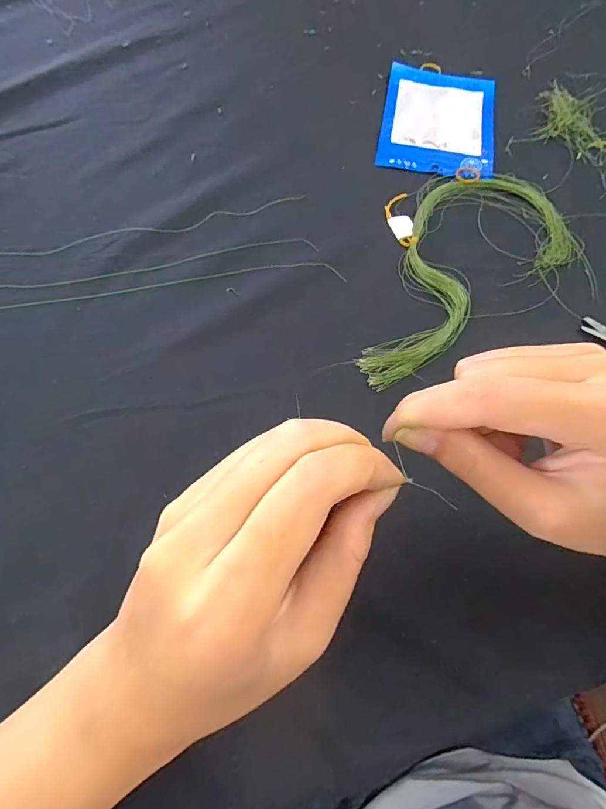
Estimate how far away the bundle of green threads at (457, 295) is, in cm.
32.4
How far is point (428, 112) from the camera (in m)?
0.393
